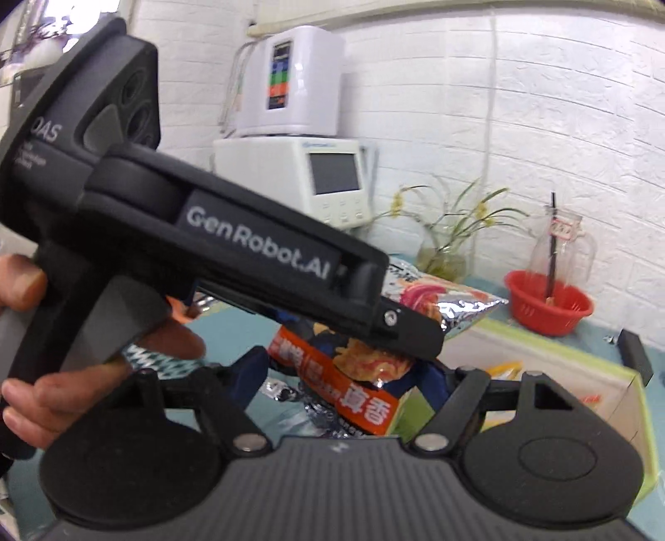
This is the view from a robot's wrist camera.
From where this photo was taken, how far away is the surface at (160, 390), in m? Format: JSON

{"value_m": 0.071}

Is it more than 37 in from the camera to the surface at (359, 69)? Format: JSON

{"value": false}

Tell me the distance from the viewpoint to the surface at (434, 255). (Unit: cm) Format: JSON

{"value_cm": 58.9}

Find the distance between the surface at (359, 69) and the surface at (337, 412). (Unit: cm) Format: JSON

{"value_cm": 87.8}

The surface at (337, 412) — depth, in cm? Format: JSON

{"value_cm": 12.3}

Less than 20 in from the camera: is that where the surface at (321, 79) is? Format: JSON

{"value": false}

